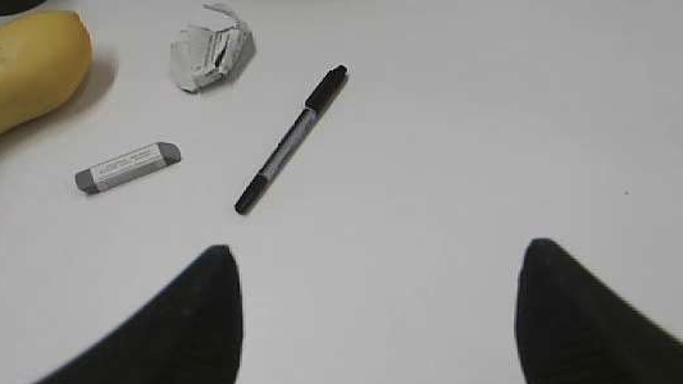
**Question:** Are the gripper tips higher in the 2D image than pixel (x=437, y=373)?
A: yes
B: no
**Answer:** A

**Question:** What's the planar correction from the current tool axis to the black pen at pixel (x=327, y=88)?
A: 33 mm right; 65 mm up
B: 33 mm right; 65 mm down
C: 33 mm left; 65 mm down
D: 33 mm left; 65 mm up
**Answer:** C

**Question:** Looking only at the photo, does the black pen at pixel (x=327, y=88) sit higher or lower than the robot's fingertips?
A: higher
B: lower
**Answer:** A

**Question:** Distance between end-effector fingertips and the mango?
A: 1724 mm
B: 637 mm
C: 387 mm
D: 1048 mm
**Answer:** C

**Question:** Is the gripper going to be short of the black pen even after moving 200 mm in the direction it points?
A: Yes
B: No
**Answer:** A

